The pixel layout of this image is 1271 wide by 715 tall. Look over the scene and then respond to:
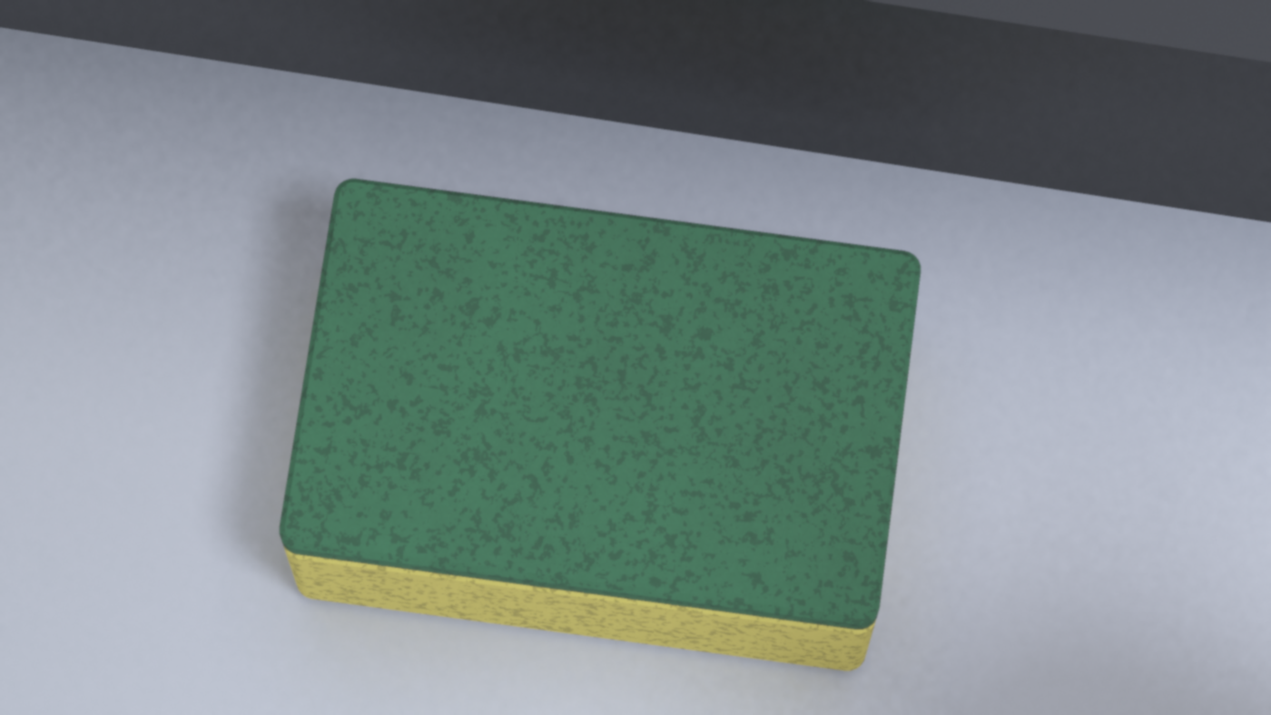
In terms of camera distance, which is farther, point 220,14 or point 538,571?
point 220,14

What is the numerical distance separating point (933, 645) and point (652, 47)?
11.0 centimetres

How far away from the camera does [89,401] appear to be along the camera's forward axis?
0.689 m

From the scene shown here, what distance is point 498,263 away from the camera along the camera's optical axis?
0.655 meters

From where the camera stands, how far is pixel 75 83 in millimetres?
705

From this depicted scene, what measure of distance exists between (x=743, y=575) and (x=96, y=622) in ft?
0.371

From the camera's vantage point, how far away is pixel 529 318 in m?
0.652

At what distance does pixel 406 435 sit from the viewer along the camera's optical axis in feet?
2.123

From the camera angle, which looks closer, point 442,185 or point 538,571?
point 538,571

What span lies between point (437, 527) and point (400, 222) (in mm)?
51

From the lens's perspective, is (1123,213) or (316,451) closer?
(316,451)

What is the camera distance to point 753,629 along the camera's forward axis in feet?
2.145

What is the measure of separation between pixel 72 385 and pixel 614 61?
10.7 centimetres

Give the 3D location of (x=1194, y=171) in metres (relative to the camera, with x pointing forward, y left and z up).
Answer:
(0.680, -0.093, 0.031)

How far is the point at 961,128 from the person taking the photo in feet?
2.225

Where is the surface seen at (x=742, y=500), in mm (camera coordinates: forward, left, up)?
(644, -17, -23)

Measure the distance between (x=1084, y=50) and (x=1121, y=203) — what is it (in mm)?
69

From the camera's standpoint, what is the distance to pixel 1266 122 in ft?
2.141

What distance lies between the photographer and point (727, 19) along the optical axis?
2.123 ft

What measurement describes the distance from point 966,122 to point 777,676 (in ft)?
0.317

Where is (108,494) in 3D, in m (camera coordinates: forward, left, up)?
(0.685, 0.088, -0.023)
